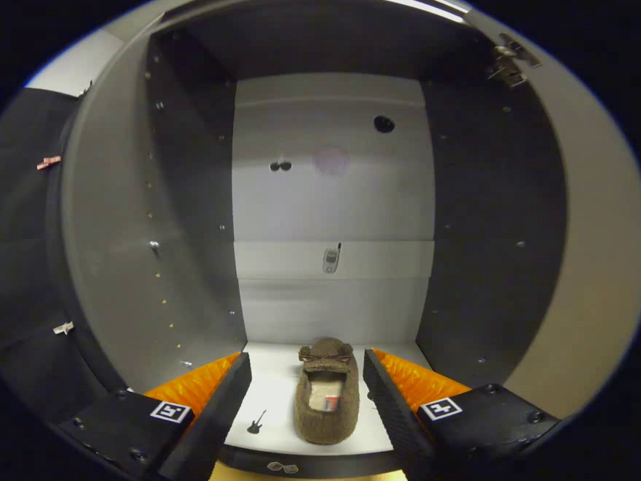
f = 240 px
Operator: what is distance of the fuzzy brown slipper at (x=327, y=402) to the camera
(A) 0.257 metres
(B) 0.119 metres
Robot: A
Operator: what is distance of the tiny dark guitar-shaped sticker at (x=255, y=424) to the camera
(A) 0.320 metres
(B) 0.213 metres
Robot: B
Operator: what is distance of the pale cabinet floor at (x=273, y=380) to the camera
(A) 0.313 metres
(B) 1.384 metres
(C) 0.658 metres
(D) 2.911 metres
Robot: A
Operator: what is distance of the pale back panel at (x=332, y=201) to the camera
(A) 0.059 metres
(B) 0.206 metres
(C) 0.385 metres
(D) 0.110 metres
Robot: C
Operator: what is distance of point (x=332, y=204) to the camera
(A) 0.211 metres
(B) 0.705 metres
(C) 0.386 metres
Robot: C
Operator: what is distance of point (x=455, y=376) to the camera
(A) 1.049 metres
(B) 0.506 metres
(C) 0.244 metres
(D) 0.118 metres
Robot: C
